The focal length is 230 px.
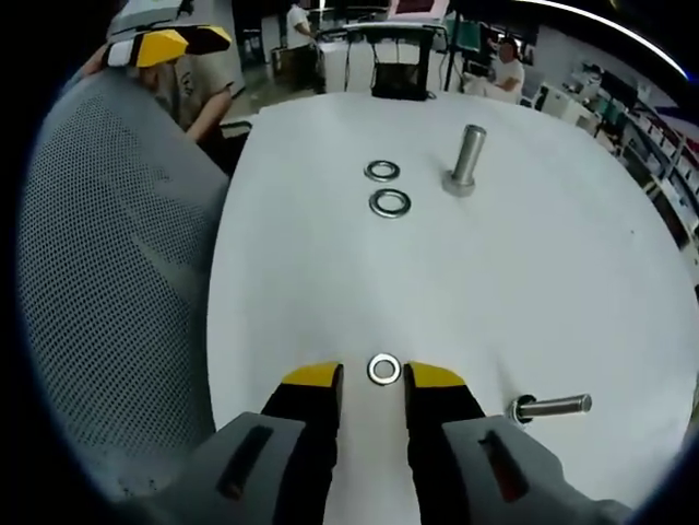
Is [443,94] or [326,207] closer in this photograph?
[326,207]

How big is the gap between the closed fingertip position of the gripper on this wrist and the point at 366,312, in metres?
0.03

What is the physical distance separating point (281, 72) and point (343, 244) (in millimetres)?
4213

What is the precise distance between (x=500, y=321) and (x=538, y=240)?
0.10 metres

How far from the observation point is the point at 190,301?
156mm

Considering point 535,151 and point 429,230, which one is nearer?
point 429,230

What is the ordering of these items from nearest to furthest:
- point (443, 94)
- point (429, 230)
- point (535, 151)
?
point (429, 230) → point (535, 151) → point (443, 94)

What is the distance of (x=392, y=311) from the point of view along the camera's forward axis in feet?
0.47

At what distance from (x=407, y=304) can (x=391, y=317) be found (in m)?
0.01

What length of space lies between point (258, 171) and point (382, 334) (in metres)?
0.22

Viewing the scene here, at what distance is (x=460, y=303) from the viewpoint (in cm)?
14.5

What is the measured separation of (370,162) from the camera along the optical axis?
22.9 centimetres

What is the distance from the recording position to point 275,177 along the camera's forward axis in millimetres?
223

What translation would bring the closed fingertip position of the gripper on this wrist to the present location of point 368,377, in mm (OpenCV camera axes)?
(-9, 11, -7)

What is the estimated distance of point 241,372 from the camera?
0.12 meters

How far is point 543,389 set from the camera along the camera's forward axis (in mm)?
106

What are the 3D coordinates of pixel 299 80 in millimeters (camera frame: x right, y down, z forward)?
(-1025, -2844, 2694)

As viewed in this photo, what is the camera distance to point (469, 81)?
1420 mm

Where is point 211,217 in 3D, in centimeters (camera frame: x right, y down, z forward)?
(-16.3, -4.8, 20.3)

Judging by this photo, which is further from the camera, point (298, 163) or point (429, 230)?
point (298, 163)

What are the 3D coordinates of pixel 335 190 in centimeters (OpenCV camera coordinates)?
(-2.7, -6.6, 20.7)

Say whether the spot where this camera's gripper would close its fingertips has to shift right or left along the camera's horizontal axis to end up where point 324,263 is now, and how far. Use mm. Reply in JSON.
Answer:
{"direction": "left", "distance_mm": 40}

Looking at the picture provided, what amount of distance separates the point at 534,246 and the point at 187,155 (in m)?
0.36

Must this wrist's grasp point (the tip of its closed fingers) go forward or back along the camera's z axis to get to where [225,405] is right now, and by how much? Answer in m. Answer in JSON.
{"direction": "back", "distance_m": 0.021}

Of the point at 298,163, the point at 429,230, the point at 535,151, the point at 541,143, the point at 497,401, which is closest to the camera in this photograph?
the point at 497,401

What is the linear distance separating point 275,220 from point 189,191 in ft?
0.35

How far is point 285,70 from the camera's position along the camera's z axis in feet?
8.55
